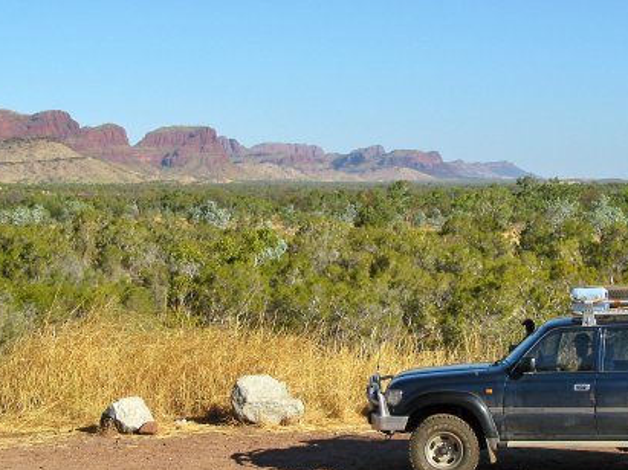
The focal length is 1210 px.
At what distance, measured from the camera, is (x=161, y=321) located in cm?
1954

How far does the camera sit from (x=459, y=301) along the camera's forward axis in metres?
22.0

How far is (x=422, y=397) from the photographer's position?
417 inches

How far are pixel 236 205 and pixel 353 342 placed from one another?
172 feet

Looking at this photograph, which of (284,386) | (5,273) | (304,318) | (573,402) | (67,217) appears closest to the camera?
(573,402)

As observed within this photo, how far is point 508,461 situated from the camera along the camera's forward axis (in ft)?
37.4

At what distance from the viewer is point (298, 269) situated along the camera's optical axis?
975 inches

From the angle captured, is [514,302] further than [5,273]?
No

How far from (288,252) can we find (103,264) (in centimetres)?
466

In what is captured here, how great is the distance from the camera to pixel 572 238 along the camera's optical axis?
29.6m

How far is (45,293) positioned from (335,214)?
43484mm

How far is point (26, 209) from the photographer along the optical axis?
200 feet

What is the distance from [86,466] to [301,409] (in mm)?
2931

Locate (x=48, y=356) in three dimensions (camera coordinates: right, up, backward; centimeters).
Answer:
(-312, -143, -1438)

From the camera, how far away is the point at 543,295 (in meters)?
21.7

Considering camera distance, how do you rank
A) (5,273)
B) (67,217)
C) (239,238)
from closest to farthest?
(5,273) < (239,238) < (67,217)

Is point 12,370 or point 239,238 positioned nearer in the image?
point 12,370

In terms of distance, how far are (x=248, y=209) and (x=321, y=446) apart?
58196 millimetres

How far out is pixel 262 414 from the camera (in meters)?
13.3

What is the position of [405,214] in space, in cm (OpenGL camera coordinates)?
(456, 103, -6004)

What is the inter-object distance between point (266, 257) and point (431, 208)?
3270 centimetres

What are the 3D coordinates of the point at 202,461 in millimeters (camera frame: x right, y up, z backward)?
(-1052, -2144, -11480)

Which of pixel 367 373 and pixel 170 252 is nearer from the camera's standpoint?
pixel 367 373
